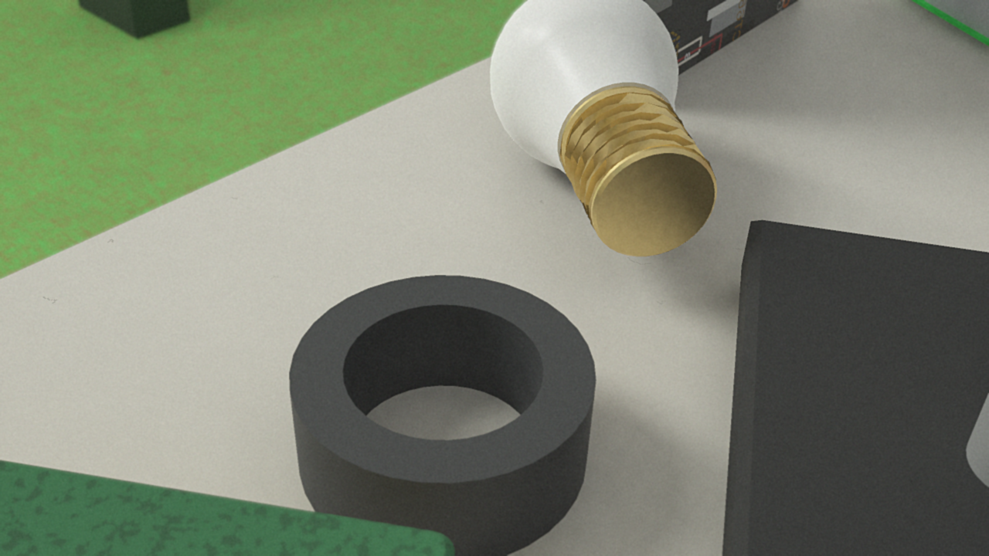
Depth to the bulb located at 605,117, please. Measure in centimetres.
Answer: 21.5
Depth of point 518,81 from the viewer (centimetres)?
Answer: 23.5
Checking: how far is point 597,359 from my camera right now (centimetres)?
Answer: 20.5
